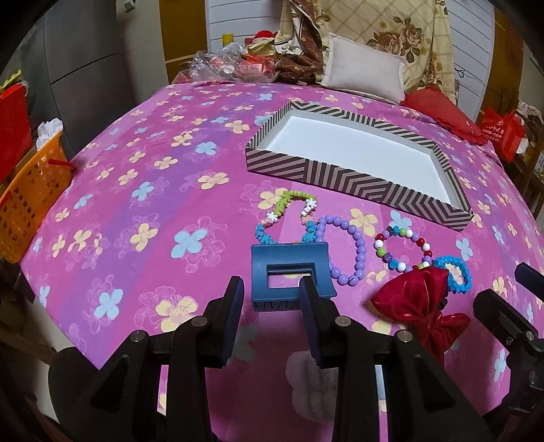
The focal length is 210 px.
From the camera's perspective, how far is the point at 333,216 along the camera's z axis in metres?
0.221

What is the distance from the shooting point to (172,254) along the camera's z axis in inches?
7.74

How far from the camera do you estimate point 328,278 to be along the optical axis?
0.159m

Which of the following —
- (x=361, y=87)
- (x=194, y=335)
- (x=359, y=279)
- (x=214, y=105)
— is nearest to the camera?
(x=194, y=335)

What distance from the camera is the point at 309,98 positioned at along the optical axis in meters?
0.520

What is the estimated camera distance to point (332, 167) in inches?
8.94

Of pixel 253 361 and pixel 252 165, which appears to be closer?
pixel 253 361

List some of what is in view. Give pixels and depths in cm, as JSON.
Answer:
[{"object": "beads", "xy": [343, 253], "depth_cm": 19.8}, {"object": "blue hair clip", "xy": [291, 277], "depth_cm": 18.3}]

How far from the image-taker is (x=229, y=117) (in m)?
0.419

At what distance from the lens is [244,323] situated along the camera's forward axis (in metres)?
0.156

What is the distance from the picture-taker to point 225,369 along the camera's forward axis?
13.1cm

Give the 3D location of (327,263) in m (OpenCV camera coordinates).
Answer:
(0.045, 0.029, 0.167)

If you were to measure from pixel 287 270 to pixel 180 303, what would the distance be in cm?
10.0

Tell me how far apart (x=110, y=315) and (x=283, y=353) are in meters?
0.170

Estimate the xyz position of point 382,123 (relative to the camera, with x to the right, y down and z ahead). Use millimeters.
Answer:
(225, -214, 347)

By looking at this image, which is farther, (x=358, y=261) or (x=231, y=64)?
(x=231, y=64)

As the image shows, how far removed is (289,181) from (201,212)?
0.118m

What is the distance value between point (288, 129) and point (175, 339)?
382 mm
